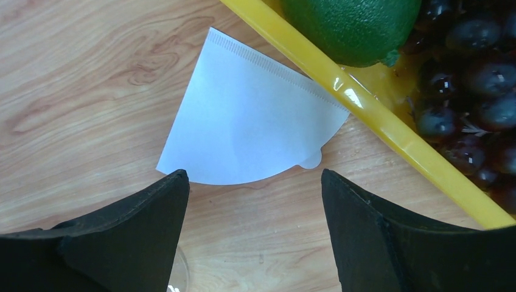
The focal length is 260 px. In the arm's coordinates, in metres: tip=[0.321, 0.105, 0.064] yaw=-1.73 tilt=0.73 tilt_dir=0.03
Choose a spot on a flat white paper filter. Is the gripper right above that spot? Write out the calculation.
Flat white paper filter: at (249, 121)
Where the gripper would land: (259, 157)
Gap right in the image ≈ -0.006 m
Gap up in the image ≈ 0.027 m
Image right, in the arm's axes = (cos(yaw), sin(yaw)) = (cos(-1.73), sin(-1.73)) = (-0.159, -0.987)
Image up, in the arm's axes = (-sin(yaw), cos(yaw)) = (0.987, -0.159)
Move = gap right · image right + gap up · image up = -0.006 · (-0.159, -0.987) + 0.027 · (0.987, -0.159) = (0.028, 0.002) m
Target = tip + move = (0.321, 0.105) + (0.028, 0.002) = (0.349, 0.107) m
Length of the move = √(0.028² + 0.002²) = 0.028 m
Lined up (within 0.02 m)? 0.028 ≥ 0.02, so no
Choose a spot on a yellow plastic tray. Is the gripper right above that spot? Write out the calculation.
Yellow plastic tray: at (365, 115)
Where the gripper would land: (259, 157)
Gap right in the image ≈ 0.061 m
Gap up in the image ≈ 0.035 m
Image right, in the arm's axes = (cos(yaw), sin(yaw)) = (cos(-1.73), sin(-1.73)) = (-0.159, -0.987)
Image up, in the arm's axes = (-sin(yaw), cos(yaw)) = (0.987, -0.159)
Move = gap right · image right + gap up · image up = 0.061 · (-0.159, -0.987) + 0.035 · (0.987, -0.159) = (0.025, -0.066) m
Target = tip + move = (0.321, 0.105) + (0.025, -0.066) = (0.346, 0.039) m
Length of the move = √(0.025² + (-0.066)²) = 0.071 m
Lined up (within 0.02 m)? 0.071 ≥ 0.02, so no
